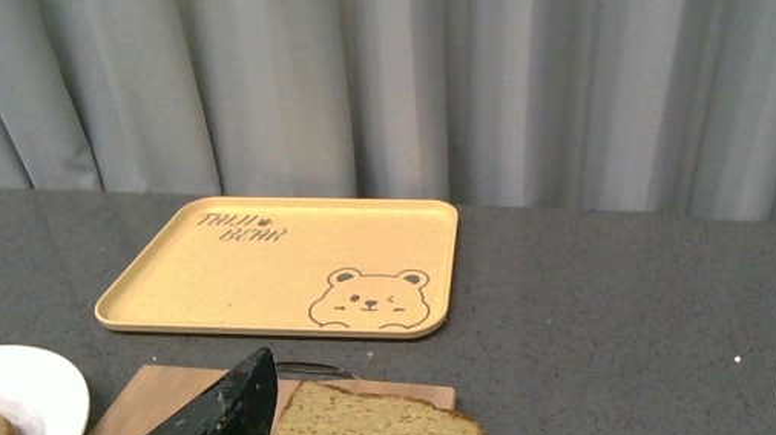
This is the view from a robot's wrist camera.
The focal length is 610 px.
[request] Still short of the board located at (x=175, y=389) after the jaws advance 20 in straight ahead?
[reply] No
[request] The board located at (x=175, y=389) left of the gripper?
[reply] Yes
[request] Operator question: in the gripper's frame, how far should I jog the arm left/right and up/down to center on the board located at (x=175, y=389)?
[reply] 8.8 in left, 10.2 in down
